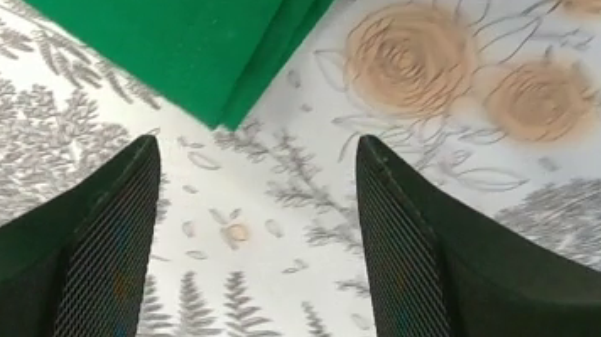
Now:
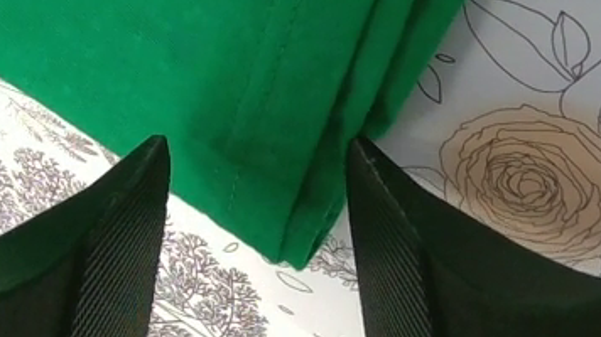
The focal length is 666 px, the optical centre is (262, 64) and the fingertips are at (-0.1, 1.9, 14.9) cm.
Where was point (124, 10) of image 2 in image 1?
out of view
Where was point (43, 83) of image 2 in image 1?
out of view
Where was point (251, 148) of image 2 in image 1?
[215, 27]
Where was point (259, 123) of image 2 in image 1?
[225, 7]
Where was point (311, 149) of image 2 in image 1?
[262, 31]
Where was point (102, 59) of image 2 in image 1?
out of view
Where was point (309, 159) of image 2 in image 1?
[259, 39]
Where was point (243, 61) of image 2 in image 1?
out of view
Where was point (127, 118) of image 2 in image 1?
[101, 1]
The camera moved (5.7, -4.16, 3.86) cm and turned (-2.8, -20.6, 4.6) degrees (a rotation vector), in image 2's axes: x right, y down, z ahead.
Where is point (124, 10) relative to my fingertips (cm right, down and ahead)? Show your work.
Same point in image 1: out of view, so can't triangulate
Depth ≈ 15.8 cm
Right of the camera = (x - centre x) * depth / focal length = (124 - 262) * 15.8 / 666 = -3.3 cm
Down from the camera = (y - centre y) * depth / focal length = (10 - 64) * 15.8 / 666 = -1.3 cm
Offset = (right, down, depth) - fingertips = (-3.3, -1.3, 15.8) - (-0.1, 1.9, 14.9) = (-3.2, -3.2, 0.9) cm
Between the fingers? no
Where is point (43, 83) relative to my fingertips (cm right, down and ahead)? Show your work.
Same point in image 1: out of view, so can't triangulate
Depth ≈ 18.3 cm
Right of the camera = (x - centre x) * depth / focal length = (43 - 262) * 18.3 / 666 = -6.0 cm
Down from the camera = (y - centre y) * depth / focal length = (83 - 64) * 18.3 / 666 = 0.5 cm
Offset = (right, down, depth) - fingertips = (-6.0, 0.5, 18.3) - (-0.1, 1.9, 14.9) = (-5.9, -1.4, 3.4) cm
Between the fingers? no
